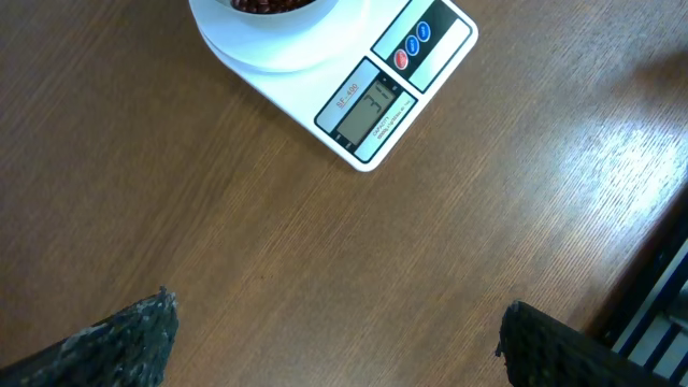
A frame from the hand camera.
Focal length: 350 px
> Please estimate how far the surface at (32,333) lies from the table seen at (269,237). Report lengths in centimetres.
About 22.3cm
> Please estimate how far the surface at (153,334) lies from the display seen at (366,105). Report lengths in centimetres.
About 23.1cm
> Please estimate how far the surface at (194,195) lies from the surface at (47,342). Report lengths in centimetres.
About 18.0cm
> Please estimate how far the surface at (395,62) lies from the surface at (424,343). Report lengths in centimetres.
About 23.1cm
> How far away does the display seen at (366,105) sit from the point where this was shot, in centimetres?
About 27.9cm
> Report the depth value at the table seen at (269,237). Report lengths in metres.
About 0.296m
